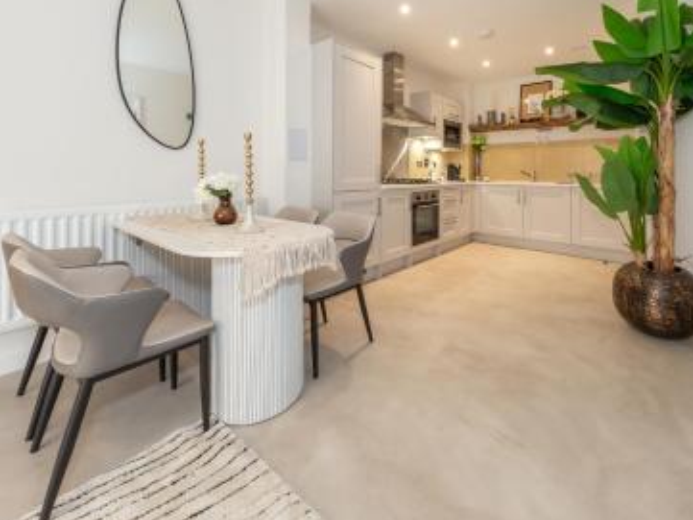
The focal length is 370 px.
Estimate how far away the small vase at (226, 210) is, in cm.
205.5
